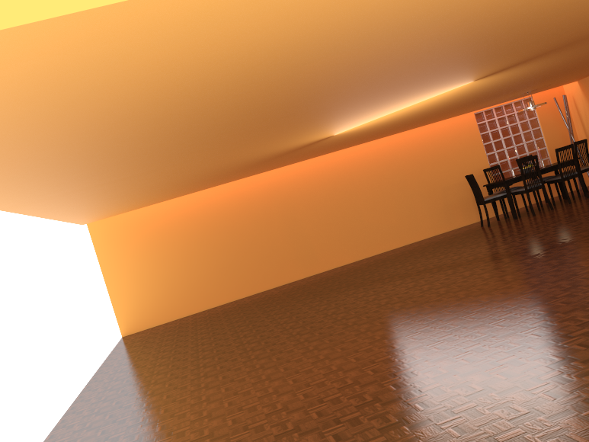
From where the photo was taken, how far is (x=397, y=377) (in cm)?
361

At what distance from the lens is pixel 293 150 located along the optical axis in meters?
7.94

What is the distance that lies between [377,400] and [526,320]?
46.5 inches

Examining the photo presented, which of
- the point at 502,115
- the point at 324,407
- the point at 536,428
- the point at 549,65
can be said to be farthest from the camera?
the point at 502,115

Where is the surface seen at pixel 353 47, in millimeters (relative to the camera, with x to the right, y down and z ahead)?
(299, -870, 3385)

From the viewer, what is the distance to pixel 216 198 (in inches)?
405

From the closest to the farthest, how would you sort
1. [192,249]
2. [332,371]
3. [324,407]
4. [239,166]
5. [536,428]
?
[536,428] < [324,407] < [332,371] < [239,166] < [192,249]

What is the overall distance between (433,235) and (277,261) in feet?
8.35

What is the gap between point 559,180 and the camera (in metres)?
9.49

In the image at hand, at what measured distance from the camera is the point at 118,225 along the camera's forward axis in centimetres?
1007

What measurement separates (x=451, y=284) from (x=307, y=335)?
1.37 m

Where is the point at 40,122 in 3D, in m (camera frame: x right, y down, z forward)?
(-1.12, -0.43, 3.00)

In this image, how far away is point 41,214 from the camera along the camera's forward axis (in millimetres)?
6668

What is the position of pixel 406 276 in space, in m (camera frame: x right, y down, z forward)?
(1.21, 0.60, 7.29)

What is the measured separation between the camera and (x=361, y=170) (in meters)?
10.7

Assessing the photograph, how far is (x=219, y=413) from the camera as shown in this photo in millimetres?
4024

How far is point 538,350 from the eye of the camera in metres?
3.32

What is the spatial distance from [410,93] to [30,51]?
4251 millimetres

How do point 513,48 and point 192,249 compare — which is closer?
point 513,48

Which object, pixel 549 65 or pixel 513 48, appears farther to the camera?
pixel 549 65

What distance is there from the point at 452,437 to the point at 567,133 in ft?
32.0

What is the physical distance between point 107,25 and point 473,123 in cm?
961

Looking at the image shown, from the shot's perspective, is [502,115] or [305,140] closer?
[305,140]
